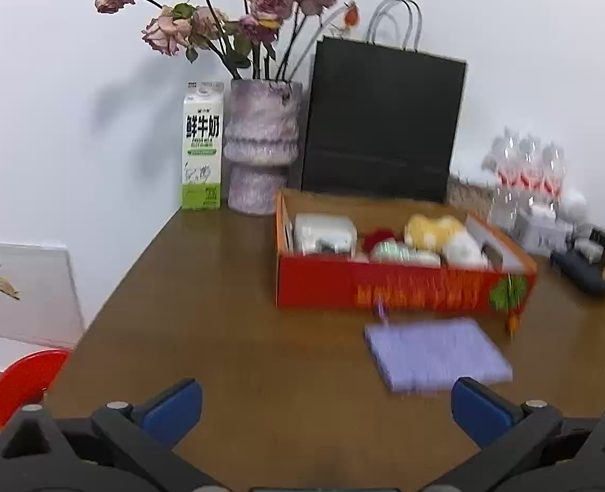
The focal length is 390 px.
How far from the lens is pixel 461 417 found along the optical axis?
11.6cm

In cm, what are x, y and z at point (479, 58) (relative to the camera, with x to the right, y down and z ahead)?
(34.3, -38.3, 66.5)

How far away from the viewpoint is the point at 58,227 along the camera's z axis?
2.752 ft

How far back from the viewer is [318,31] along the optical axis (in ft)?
2.130

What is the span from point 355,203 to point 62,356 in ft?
2.921

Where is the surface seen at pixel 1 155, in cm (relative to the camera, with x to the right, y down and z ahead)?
(-75.7, -24.8, 75.8)

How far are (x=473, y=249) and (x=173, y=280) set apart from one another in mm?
420

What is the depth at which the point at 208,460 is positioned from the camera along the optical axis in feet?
0.819

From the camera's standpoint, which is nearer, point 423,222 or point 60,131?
point 423,222

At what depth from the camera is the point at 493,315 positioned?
17.89 inches

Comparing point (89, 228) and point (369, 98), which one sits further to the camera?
point (89, 228)

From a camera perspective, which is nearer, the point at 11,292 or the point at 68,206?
the point at 68,206

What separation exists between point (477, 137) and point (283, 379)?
2.121 ft

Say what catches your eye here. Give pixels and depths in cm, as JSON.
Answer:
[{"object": "vase", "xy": [261, 143], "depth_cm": 63.6}, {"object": "red box", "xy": [405, 286], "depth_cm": 42.6}, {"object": "milk carton", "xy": [202, 145], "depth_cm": 66.6}]

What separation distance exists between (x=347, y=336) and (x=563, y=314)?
340mm

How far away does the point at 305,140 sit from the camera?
2.292 feet

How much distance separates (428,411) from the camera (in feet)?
1.011

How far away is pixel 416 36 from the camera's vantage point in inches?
25.85
